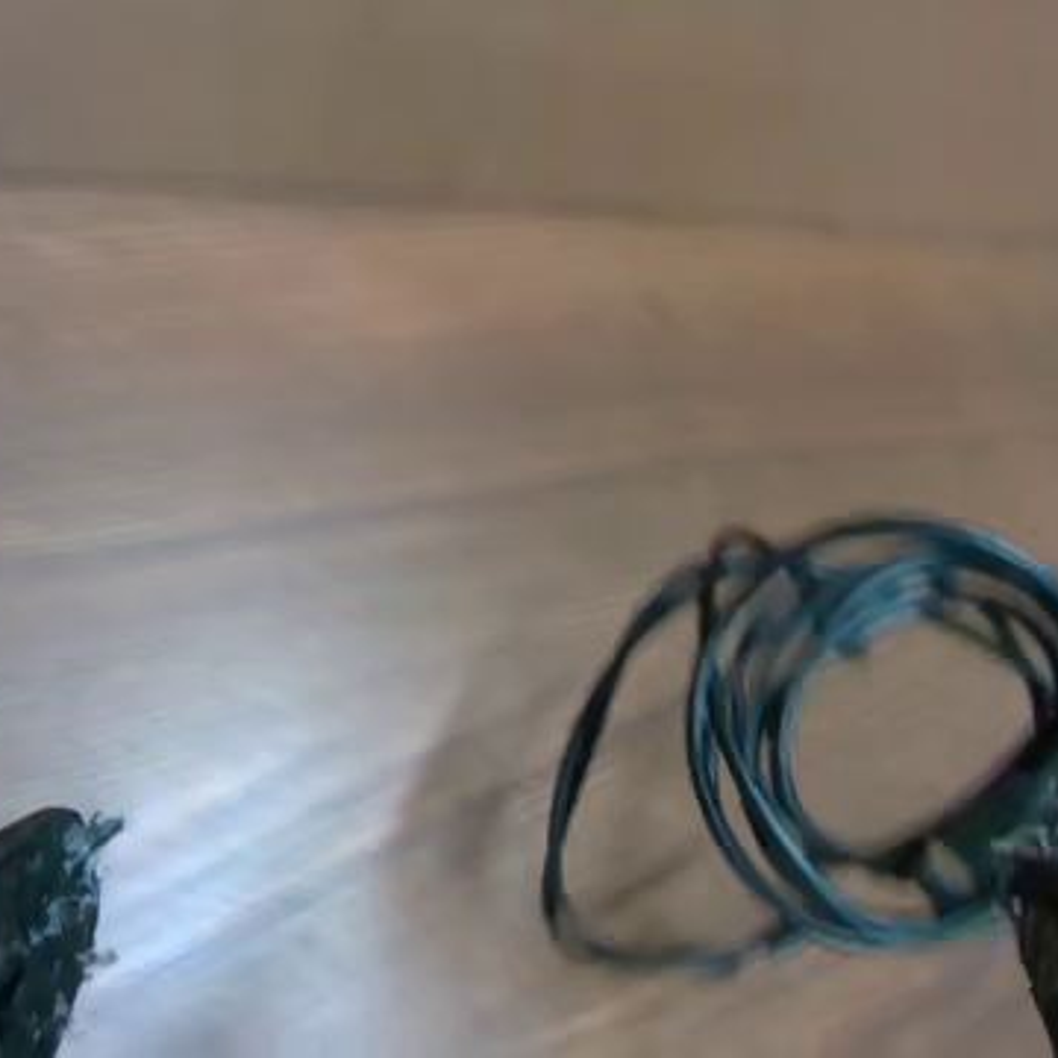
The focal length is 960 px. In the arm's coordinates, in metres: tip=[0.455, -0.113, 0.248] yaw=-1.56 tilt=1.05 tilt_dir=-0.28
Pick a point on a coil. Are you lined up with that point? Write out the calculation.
Coil: at (862, 739)
Spot straight below the gripper: (193, 1004)
Offset right in the image ~ 0.289 m
Offset up in the image ~ 0.128 m
Image right, in the arm's axes = (cos(yaw), sin(yaw)) = (cos(-1.56), sin(-1.56)) = (0.011, -1.000)
Image up, in the arm's axes = (-sin(yaw), cos(yaw)) = (1.000, 0.011)
Move = offset right * image right + offset up * image up = 0.289 * (0.011, -1.000) + 0.128 * (1.000, 0.011) = (0.131, -0.288) m
New position = tip + move = (0.455, -0.113) + (0.131, -0.288) = (0.586, -0.401) m
Length of the move = sqrt(0.131**2 + (-0.288)**2) = 0.316 m
Lined up (within 0.02 m)? 0.316 >= 0.02, so no
